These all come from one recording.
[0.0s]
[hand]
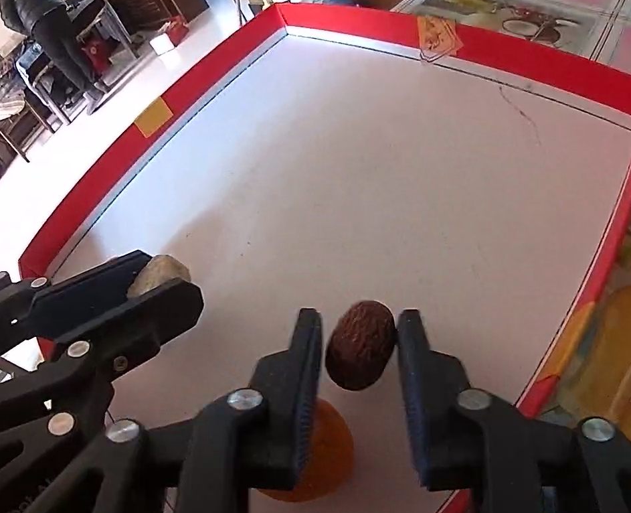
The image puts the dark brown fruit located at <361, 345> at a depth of 113 millimeters.
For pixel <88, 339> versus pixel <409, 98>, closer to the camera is pixel <88, 339>.
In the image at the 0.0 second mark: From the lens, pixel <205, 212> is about 206 millimeters away.
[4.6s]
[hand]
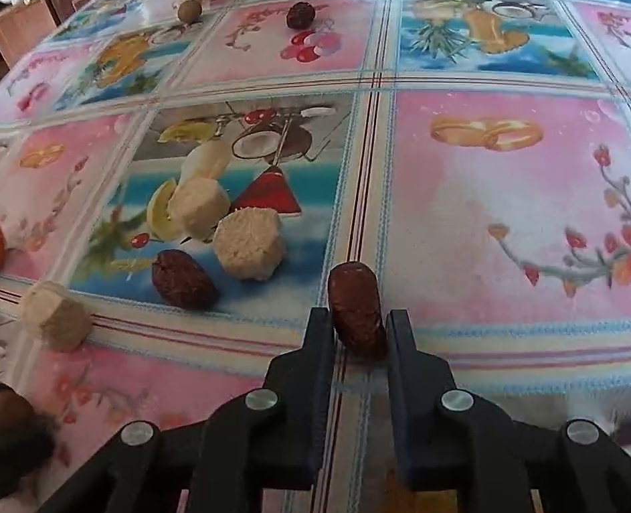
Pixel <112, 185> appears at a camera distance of 205 millimeters.
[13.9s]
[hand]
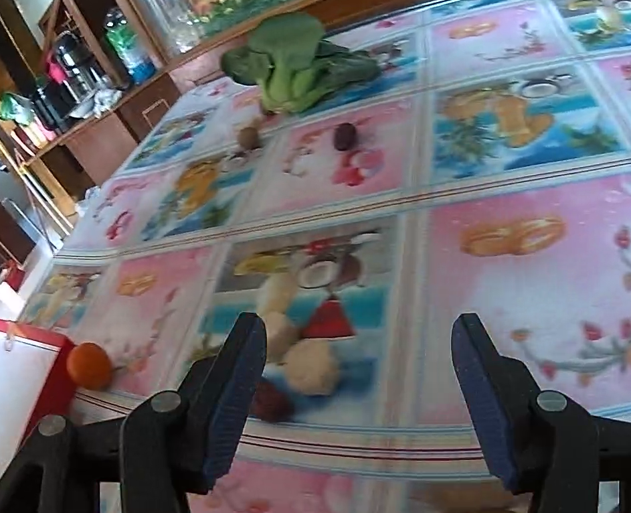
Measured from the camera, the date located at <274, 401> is 180 millimeters away.
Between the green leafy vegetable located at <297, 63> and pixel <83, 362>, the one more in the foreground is pixel <83, 362>.
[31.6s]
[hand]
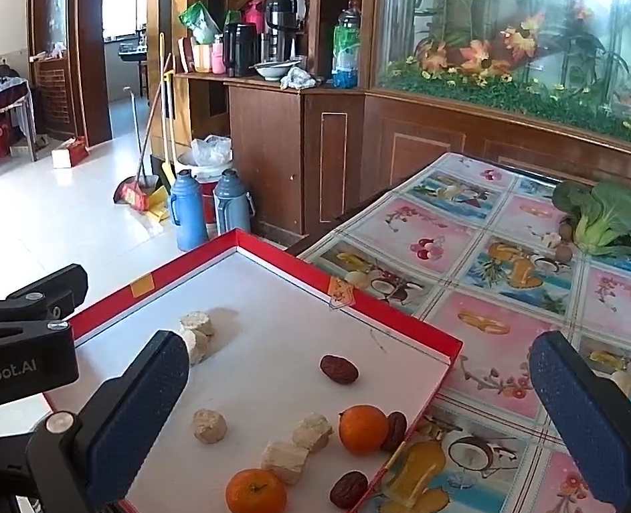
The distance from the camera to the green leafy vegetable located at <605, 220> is 440 millimeters.
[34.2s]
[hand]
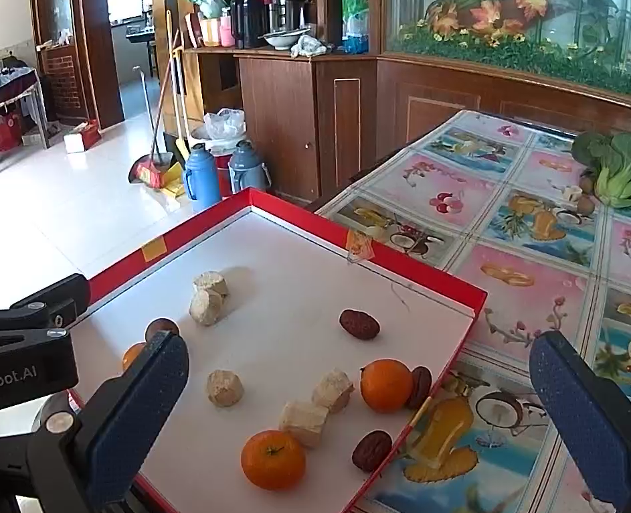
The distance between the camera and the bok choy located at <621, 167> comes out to 408 millimeters.
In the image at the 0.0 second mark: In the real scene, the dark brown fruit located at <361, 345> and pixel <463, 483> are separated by 51 millimeters, point to point.
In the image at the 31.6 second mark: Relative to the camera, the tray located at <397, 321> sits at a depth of 347 millimeters.
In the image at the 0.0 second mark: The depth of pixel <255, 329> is 161 millimeters.
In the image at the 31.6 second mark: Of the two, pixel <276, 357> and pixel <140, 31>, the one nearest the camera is pixel <276, 357>.
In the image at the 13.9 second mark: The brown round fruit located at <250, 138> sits 392 millimeters from the camera.
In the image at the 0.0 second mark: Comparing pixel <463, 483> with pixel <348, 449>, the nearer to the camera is pixel <463, 483>.
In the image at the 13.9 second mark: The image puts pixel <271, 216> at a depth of 301 millimeters.
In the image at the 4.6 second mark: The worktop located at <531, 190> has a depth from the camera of 151 millimeters.
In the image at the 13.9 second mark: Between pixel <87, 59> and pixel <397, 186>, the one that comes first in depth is pixel <397, 186>.
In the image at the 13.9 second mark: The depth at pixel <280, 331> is 206 millimeters.
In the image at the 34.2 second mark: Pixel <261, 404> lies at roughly 256 millimeters from the camera.
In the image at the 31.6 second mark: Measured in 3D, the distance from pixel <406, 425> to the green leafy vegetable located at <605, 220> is 389 millimeters.
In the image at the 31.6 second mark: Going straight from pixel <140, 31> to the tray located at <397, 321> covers 5591 millimeters.
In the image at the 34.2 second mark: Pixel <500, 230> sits 415 millimeters from the camera.
